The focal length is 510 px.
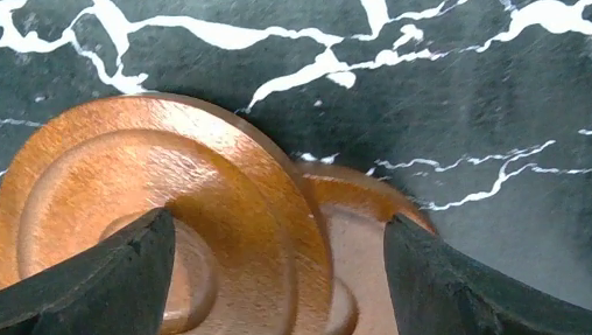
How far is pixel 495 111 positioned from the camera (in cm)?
15.3

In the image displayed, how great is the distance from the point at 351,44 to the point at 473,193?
6.3 centimetres

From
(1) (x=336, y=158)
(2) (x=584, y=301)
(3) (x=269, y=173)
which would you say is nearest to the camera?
(3) (x=269, y=173)

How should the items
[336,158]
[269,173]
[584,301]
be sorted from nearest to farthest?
1. [269,173]
2. [336,158]
3. [584,301]

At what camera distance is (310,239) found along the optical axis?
0.470 feet

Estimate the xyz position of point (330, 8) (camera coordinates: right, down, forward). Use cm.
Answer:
(1.0, -4.5, 14.1)

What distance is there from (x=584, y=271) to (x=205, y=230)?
0.429 ft

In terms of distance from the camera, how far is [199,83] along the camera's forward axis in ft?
0.494

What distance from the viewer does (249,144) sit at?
0.137m

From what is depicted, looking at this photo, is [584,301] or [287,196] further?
[584,301]

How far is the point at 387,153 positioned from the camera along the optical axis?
0.521ft

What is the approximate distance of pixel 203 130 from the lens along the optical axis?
0.138m

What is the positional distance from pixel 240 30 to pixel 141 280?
74mm

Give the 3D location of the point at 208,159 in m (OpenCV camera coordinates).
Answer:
(-0.025, -0.002, 0.141)

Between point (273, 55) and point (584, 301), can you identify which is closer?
point (273, 55)

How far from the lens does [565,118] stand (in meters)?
0.153

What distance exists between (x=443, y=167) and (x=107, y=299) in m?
0.109

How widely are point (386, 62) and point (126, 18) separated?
0.076m

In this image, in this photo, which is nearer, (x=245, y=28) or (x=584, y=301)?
(x=245, y=28)

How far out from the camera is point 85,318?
84 millimetres

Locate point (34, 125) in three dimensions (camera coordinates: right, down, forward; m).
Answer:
(-0.083, -0.013, 0.157)

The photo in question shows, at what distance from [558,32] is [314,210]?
3.38 inches

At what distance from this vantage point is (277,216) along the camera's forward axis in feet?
0.467
